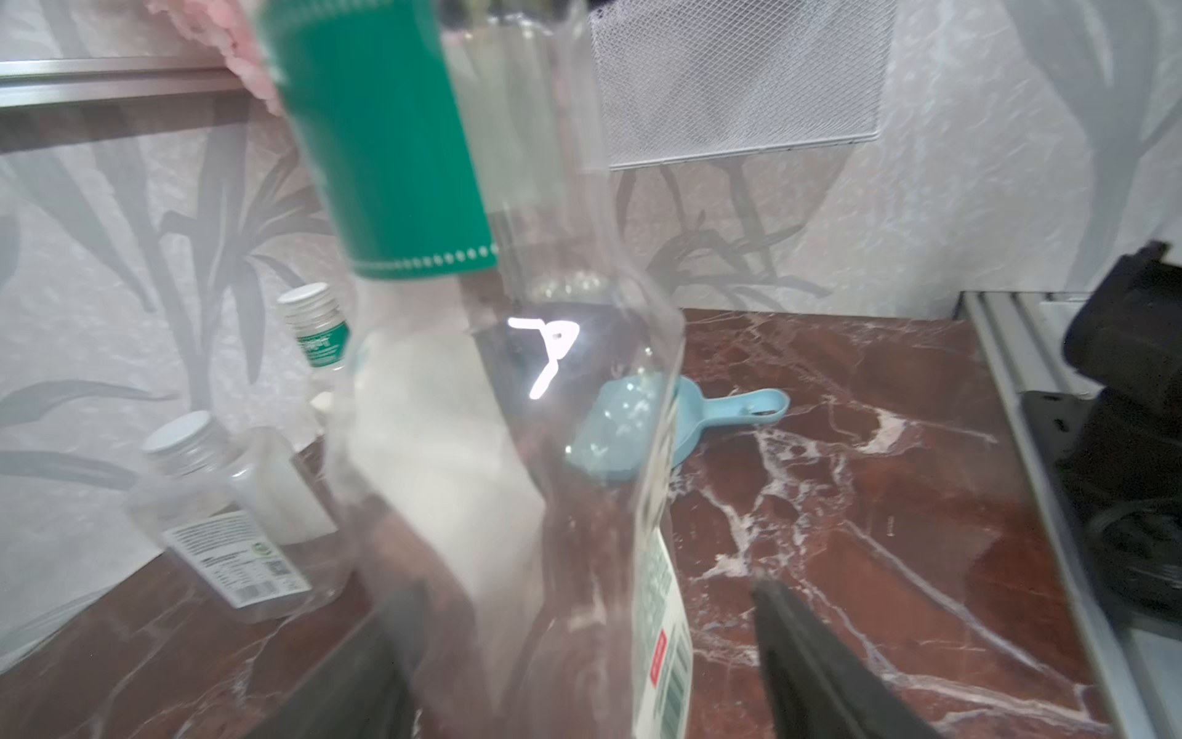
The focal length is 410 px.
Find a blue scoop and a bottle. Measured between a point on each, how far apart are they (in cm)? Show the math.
Blue scoop: at (761, 406), depth ≈ 38.4 cm
Bottle: at (228, 506), depth ≈ 28.0 cm
Difference across the image ≈ 40.9 cm
Depth difference = 38.4 - 28.0 = 10.4 cm
Straight-line distance = √(difference across the image² + depth difference²) = √(40.9² + 10.4²) = 42.2 cm
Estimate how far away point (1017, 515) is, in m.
0.292
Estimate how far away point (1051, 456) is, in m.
0.313
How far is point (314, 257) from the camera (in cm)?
56.7
